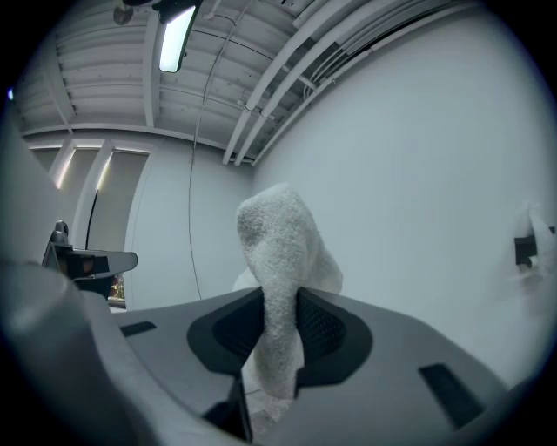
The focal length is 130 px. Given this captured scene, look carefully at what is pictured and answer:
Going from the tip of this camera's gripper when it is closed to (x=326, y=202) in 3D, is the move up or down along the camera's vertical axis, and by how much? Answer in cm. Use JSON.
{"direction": "up", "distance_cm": 19.5}

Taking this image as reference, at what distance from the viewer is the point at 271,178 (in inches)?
57.20

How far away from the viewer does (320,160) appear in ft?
2.90

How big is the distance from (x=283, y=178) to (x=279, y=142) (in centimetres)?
53.6

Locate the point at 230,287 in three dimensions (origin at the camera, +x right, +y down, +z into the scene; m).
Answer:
(-0.632, 0.764, 1.454)

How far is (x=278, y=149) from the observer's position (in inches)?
55.84

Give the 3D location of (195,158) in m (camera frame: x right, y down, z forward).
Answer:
(-1.229, -0.932, 1.550)

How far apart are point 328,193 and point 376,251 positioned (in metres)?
0.45

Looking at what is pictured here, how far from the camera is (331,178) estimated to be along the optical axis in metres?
0.80

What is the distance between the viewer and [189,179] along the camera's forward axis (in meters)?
1.47

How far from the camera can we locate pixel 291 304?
9.7 cm

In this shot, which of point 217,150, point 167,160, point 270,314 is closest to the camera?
point 270,314

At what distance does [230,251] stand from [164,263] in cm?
78.5

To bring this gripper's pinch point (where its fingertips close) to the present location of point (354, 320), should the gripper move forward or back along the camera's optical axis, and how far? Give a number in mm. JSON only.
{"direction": "back", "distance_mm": 53}

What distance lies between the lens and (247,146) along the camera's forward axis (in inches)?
58.92

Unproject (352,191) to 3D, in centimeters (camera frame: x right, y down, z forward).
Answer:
(39.8, -18.7, 67.1)

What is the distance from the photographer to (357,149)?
651mm

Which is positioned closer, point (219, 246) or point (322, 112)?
point (322, 112)

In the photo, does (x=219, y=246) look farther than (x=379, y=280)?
Yes

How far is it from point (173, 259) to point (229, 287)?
734mm

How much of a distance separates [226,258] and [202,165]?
1.34m

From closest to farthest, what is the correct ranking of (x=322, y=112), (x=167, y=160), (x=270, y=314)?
(x=270, y=314), (x=322, y=112), (x=167, y=160)

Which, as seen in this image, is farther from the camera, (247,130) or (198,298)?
(247,130)

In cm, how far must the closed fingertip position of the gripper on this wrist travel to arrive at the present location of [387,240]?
63.4

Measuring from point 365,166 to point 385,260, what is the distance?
49.6 centimetres

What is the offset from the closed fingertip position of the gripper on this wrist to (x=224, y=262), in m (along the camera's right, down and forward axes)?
(-0.700, 0.413, 1.388)

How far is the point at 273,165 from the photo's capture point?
1454 millimetres
